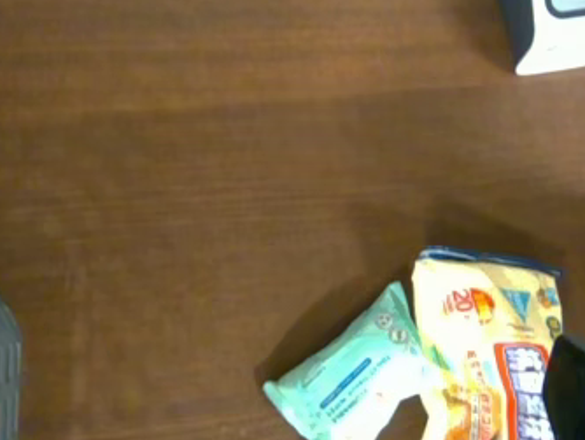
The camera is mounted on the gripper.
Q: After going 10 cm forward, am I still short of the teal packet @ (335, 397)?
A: yes
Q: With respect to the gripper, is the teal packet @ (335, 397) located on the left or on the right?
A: I'm going with right.
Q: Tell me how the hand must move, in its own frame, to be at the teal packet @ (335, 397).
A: Move the gripper 4.7 cm to the right, 25.8 cm down and 22.7 cm forward.
